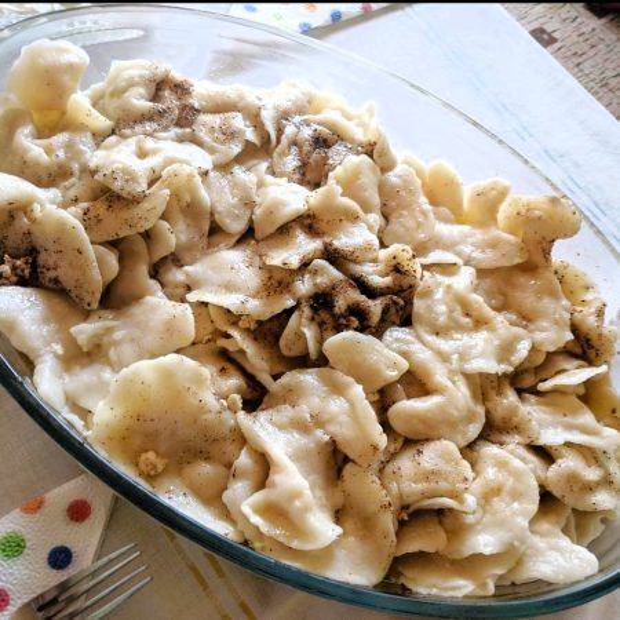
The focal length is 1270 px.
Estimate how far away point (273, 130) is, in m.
0.650
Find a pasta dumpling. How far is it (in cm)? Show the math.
Pixel: (47, 75)
Edges: (17, 95), (81, 50)
Apparent size = √((81 − 17)² + (95 − 50)²) = 78 px
Actual size ≈ 3.8 cm
Distance = focal length × actual size / apparent size = 1270 × 3.8 / 78 = 61.9 cm
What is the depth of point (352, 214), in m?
0.611
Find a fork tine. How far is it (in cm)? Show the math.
Pixel: (84, 576)
Edges: (37, 609), (134, 543)
Apparent size = √((134 − 37)² + (609 − 543)²) = 117 px
Actual size ≈ 4.9 cm
Distance = focal length × actual size / apparent size = 1270 × 4.9 / 117 = 53.2 cm
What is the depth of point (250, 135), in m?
0.642
